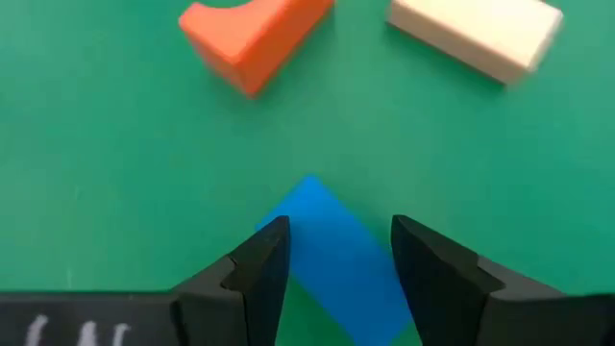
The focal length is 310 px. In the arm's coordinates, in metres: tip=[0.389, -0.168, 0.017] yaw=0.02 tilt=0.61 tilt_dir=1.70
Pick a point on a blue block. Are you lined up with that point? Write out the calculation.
Blue block: pixel (327, 241)
Going straight down, the gripper lands at: (339, 231)
Error right in the picture ~ -0.005 m
Error up in the picture ~ -0.004 m
Picture right, in the arm's axes = (cos(yaw), sin(yaw)) = (cos(0.02), sin(0.02)) = (1.000, 0.020)
Picture up, in the arm's axes = (-sin(yaw), cos(yaw)) = (-0.020, 1.000)
Move = error right * picture right + error up * picture up = -0.005 * (1.000, 0.020) + (-0.004) * (-0.020, 1.000) = (-0.005, -0.004) m
New position = tip + move = (0.389, -0.168) + (-0.005, -0.004) = (0.384, -0.172) m
Distance to move = sqrt((-0.005)**2 + (-0.004)**2) = 0.006 m
Lined up (within 0.02 m)? 0.006 < 0.02, so yes
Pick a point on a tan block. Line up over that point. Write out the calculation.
Tan block: pixel (476, 34)
Going straight down, the gripper lands at: (339, 231)
Error right in the picture ~ 0.059 m
Error up in the picture ~ 0.081 m
Picture right, in the arm's axes = (cos(yaw), sin(yaw)) = (cos(0.02), sin(0.02)) = (1.000, 0.020)
Picture up, in the arm's axes = (-sin(yaw), cos(yaw)) = (-0.020, 1.000)
Move = error right * picture right + error up * picture up = 0.059 * (1.000, 0.020) + 0.081 * (-0.020, 1.000) = (0.057, 0.082) m
New position = tip + move = (0.389, -0.168) + (0.057, 0.082) = (0.446, -0.086) m
Distance to move = sqrt(0.057**2 + 0.082**2) = 0.100 m
Lined up to begin with (within 0.02 m)? 0.100 >= 0.02, so no
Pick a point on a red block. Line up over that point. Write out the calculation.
Red block: pixel (255, 34)
Going straight down, the gripper lands at: (339, 231)
Error right in the picture ~ -0.031 m
Error up in the picture ~ 0.072 m
Picture right, in the arm's axes = (cos(yaw), sin(yaw)) = (cos(0.02), sin(0.02)) = (1.000, 0.020)
Picture up, in the arm's axes = (-sin(yaw), cos(yaw)) = (-0.020, 1.000)
Move = error right * picture right + error up * picture up = -0.031 * (1.000, 0.020) + 0.072 * (-0.020, 1.000) = (-0.032, 0.071) m
New position = tip + move = (0.389, -0.168) + (-0.032, 0.071) = (0.357, -0.097) m
Distance to move = sqrt((-0.032)**2 + 0.071**2) = 0.078 m
Lined up to begin with (within 0.02 m)? 0.078 >= 0.02, so no
